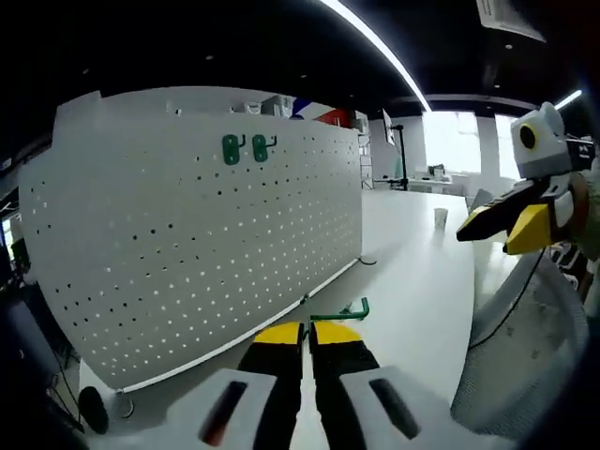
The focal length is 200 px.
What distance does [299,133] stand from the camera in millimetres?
338

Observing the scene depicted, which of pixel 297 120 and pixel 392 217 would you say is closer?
pixel 297 120

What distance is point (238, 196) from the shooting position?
27.5cm

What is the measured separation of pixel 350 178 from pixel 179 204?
39.5cm

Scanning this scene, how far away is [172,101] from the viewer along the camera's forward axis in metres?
1.82

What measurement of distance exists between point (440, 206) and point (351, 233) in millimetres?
1009

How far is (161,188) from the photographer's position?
0.19 meters

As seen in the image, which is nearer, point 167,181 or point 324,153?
point 167,181

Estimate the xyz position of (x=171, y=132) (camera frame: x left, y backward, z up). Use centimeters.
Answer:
(16.4, -18.5, 12.0)

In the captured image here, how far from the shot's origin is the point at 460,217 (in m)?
0.85

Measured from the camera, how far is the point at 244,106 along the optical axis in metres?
2.27

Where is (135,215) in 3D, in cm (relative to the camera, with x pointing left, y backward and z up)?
(19.8, -17.2, 1.7)

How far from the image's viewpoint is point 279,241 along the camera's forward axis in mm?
345

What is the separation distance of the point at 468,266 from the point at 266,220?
56.2 centimetres

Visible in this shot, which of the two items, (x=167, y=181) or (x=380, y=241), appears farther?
(x=380, y=241)

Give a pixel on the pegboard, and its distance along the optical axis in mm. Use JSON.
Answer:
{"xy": [207, 234], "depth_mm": 249}

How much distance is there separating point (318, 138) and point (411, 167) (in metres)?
5.59

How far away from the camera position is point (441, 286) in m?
0.38
